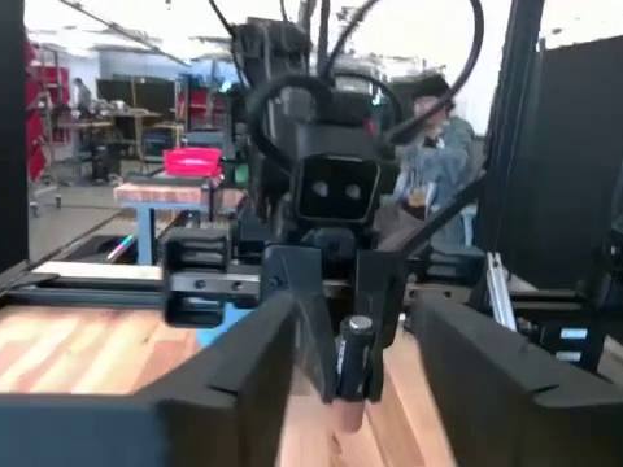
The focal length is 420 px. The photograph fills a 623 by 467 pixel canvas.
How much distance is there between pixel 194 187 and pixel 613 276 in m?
1.441

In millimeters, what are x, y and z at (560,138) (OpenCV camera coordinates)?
(1578, -605, 2612)

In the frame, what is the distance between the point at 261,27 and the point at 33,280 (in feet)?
1.752

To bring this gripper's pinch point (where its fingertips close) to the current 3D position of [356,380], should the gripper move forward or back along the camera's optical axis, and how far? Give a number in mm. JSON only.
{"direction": "forward", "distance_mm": 54}

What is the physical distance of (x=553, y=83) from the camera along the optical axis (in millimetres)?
2678

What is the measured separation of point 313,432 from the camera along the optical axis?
0.410 metres

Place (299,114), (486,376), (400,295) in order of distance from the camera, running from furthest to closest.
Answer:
1. (299,114)
2. (400,295)
3. (486,376)

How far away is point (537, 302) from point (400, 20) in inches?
163.50

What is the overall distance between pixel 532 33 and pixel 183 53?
16.356 feet

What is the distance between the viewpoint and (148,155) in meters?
5.468

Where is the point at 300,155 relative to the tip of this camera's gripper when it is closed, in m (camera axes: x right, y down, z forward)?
(-0.019, -0.064, 0.126)

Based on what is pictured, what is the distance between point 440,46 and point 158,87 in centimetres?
329.5

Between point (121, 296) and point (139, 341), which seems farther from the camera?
point (121, 296)

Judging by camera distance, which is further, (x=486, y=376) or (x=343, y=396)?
(x=343, y=396)

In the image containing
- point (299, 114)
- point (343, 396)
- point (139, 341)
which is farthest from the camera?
point (139, 341)

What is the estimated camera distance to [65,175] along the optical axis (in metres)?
5.477

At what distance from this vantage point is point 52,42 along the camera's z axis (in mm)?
4819

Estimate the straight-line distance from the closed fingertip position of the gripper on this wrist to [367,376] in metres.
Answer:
0.066

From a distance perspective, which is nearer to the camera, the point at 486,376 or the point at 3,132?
the point at 486,376

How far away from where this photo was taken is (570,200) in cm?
253.1

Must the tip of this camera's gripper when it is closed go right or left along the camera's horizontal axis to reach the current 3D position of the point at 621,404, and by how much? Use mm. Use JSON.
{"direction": "right", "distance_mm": 20}

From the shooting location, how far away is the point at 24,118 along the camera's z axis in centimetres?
300.7

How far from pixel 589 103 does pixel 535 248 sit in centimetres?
94.1

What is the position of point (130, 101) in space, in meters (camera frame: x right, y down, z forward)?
(-2.217, -1.615, 5.209)

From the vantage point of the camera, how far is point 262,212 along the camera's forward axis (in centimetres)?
36.1

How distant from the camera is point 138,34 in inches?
188.12

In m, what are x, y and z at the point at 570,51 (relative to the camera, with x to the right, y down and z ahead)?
(1.616, -1.137, 2.562)
